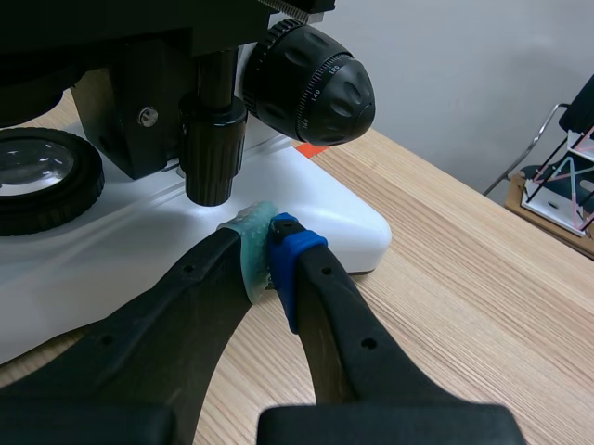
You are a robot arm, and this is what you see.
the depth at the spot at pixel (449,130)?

Maybe 114.8 cm.

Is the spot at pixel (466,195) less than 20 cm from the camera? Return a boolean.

False

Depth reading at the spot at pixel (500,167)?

It's 115.6 cm away.

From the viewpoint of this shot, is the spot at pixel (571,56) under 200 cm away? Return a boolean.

True

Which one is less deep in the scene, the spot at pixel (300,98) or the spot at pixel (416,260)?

The spot at pixel (300,98) is nearer.

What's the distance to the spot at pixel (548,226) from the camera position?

Around 84.2 cm.

